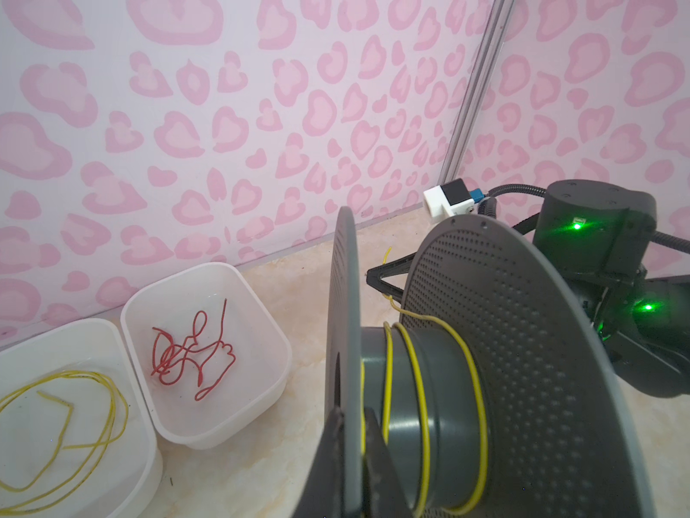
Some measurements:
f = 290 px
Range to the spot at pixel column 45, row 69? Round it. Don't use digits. Thirteen inches
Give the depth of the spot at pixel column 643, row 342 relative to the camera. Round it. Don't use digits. Eight inches
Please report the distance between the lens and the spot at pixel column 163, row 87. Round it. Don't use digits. Fifteen inches
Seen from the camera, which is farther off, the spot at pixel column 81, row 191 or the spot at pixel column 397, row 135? The spot at pixel column 397, row 135
